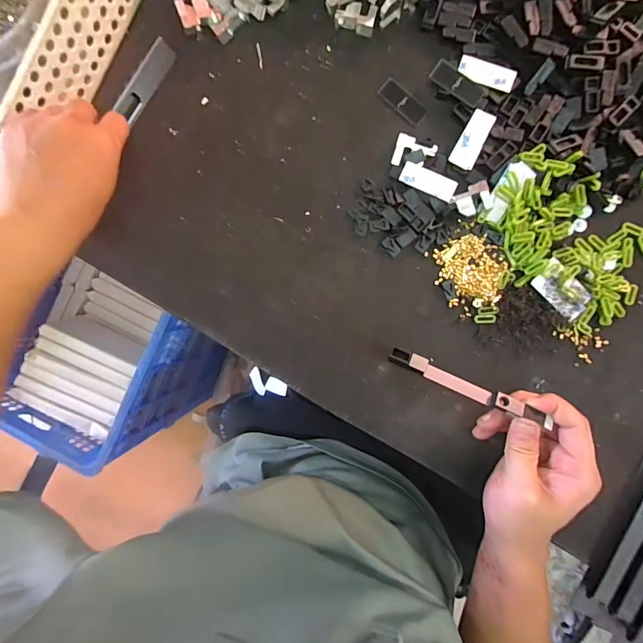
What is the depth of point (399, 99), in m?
0.367
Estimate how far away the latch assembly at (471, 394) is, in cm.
31.9
